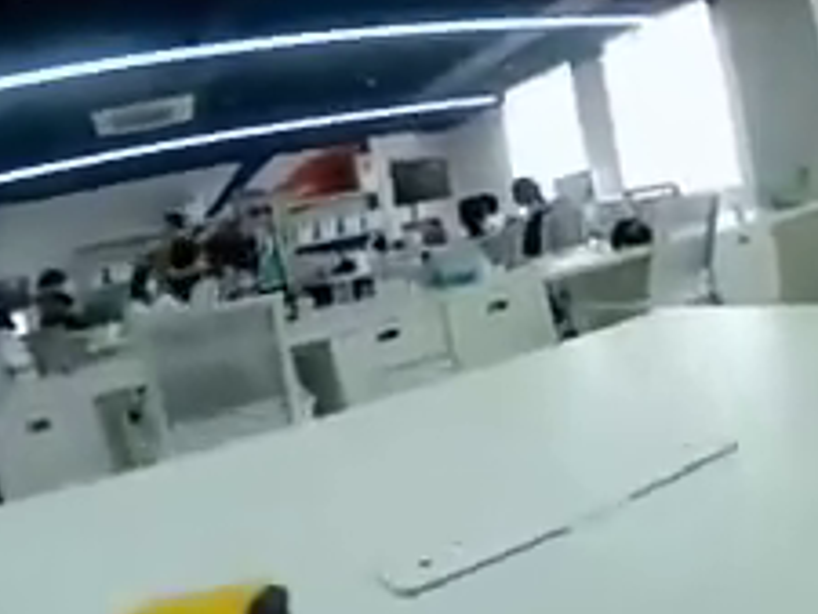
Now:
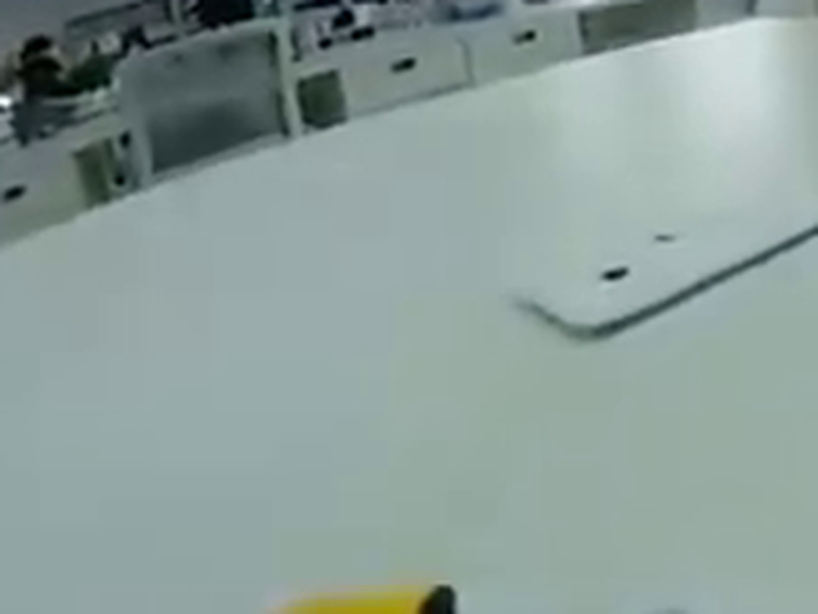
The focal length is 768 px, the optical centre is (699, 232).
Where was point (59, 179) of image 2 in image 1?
[81, 420]
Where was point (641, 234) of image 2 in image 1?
[451, 538]
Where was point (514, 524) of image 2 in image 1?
out of view
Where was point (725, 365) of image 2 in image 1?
[450, 611]
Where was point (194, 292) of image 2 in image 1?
[204, 550]
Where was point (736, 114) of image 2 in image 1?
[567, 432]
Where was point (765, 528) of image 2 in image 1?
out of view
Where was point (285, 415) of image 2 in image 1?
out of view
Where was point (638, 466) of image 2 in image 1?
out of view
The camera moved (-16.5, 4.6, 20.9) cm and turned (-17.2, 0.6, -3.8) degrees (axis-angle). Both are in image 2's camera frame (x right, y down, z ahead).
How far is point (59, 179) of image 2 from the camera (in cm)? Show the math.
In image 1: (81, 420)
Lens distortion: too large to triangulate
Depth ≈ 143.4 cm
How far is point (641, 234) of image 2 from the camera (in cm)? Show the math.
In image 1: (451, 538)
Lens distortion: too large to triangulate
Depth ≈ 32.3 cm
